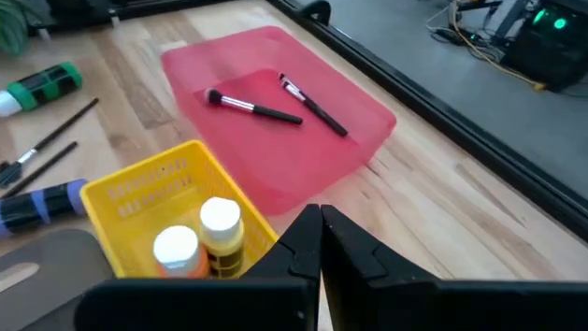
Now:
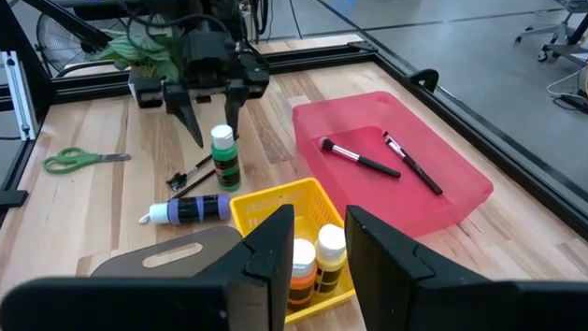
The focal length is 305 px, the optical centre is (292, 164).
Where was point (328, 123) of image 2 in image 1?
[212, 71]
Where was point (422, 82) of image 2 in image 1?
[315, 16]
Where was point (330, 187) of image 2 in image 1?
[221, 147]
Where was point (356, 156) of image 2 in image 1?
[251, 106]
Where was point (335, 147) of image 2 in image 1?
[224, 98]
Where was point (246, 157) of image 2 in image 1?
[112, 126]
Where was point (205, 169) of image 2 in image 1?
[50, 151]
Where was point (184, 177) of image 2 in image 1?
[17, 166]
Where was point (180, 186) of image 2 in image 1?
[12, 180]
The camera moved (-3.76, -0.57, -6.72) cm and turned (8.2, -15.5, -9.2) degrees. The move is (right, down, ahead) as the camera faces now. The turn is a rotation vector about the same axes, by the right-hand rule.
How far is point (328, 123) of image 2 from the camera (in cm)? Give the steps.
In image 1: (212, 71)
Lens distortion: small
Corrected for the turn = (212, 71) rotated by (-8.2, 15.5, 9.2) degrees = (309, 115)
Disparity in x = 309 - 328 = -19 px
Pixels from centre = 309 - 292 = 17 px
Depth = (focal length * move right - pixels from centre * move ahead) / disparity = (305 * (-3.76) - 17 * (-6.72)) / (-19) = (-1146.8 - (-114.24)) / (-19) = -1032.56 / (-19) = 54.3 cm
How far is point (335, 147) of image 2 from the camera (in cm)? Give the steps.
In image 1: (224, 98)
Lens distortion: small
Corrected for the turn = (224, 98) rotated by (-8.2, 15.5, 9.2) degrees = (315, 140)
Disparity in x = 315 - 335 = -20 px
Pixels from centre = 315 - 292 = 23 px
Depth = (focal length * move right - pixels from centre * move ahead) / disparity = (305 * (-3.76) - 23 * (-6.72)) / (-20) = (-1146.8 - (-154.56)) / (-20) = -992.24 / (-20) = 49.6 cm
